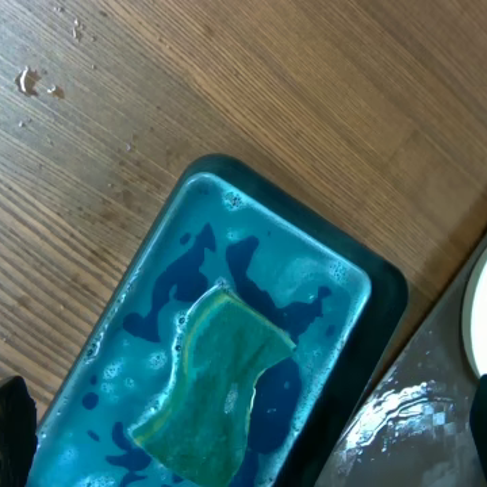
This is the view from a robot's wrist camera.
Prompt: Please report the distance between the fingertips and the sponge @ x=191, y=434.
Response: about 212 mm

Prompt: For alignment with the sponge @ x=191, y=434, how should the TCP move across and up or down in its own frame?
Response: left: 40 mm; down: 163 mm

